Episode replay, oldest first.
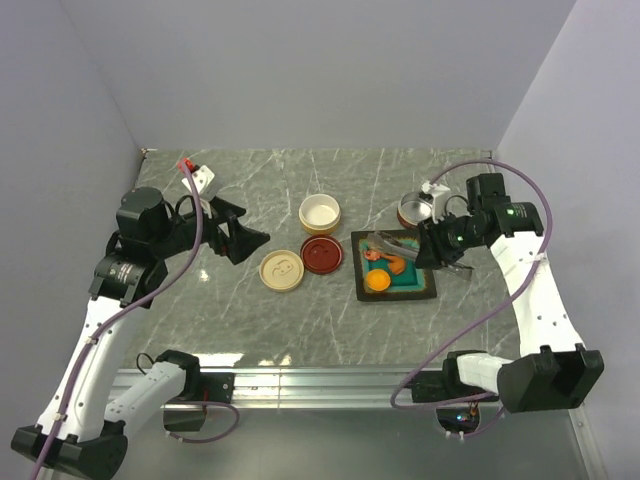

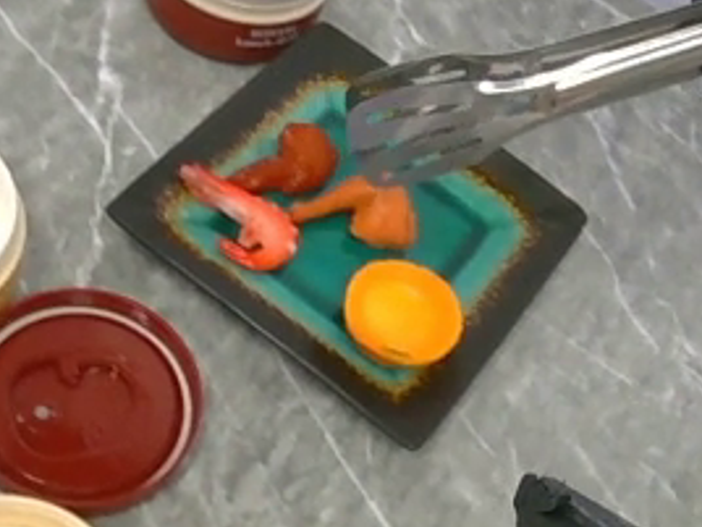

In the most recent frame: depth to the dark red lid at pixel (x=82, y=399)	20.0 inches
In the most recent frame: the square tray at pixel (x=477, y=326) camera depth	22.3 inches
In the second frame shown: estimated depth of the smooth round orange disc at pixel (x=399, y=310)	20.9 inches
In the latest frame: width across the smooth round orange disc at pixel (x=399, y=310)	2.5 inches
